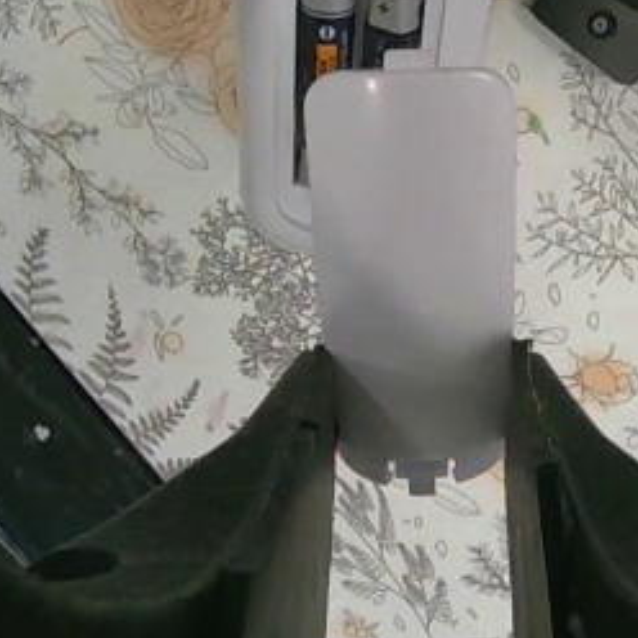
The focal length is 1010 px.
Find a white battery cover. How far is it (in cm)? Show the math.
Position in the image: (415, 248)
Edges: (317, 281), (513, 281)
Apparent size = 513 - 317 = 196 px
Real size ≈ 2.7 cm
Distance = focal length × real size / apparent size = 1010 × 2.7 / 196 = 13.9 cm
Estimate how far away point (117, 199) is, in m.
0.329
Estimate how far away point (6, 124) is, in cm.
32.4
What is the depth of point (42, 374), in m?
0.356
